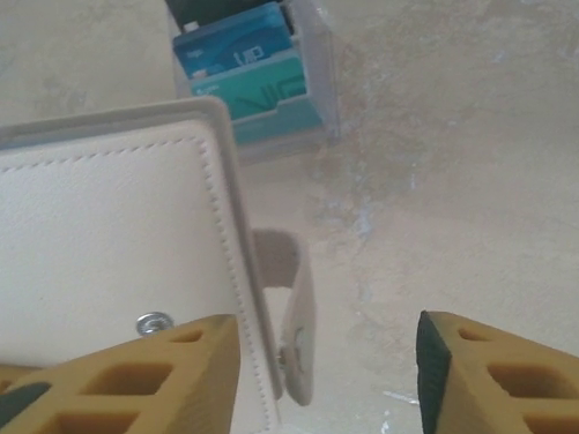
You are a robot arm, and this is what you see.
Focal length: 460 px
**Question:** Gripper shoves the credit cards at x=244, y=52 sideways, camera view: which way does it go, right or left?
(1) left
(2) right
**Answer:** (1) left

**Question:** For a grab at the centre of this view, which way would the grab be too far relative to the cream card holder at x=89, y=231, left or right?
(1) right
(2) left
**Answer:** (1) right

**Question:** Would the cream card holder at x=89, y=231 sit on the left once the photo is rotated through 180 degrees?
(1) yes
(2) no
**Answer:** (2) no

